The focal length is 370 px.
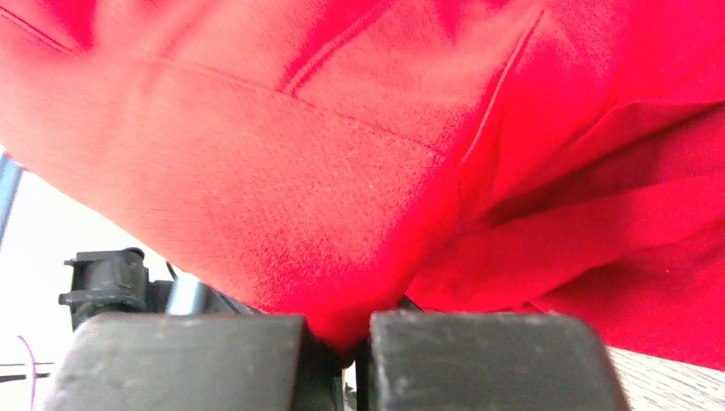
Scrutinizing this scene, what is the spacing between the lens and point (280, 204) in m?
0.11

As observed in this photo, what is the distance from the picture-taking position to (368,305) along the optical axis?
0.09 meters

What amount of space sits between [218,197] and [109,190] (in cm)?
4.9

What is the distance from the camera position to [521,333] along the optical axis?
0.109ft

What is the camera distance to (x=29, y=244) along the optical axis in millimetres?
588

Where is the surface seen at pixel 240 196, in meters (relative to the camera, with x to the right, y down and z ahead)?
(-0.038, -0.004, 0.118)

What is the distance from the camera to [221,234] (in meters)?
0.11

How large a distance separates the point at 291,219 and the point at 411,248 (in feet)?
0.12

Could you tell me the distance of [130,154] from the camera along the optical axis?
0.14 m

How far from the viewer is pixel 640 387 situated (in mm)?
165

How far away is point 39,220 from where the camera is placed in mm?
590

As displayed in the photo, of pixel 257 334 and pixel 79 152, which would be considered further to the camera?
pixel 79 152

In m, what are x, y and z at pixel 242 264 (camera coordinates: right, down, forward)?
(-0.033, 0.015, 0.105)

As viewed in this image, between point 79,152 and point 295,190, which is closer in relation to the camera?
point 295,190

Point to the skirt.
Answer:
(342, 154)

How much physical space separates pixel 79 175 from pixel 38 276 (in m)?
0.63

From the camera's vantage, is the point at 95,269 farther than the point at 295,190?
Yes

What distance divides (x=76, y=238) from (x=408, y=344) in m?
0.77
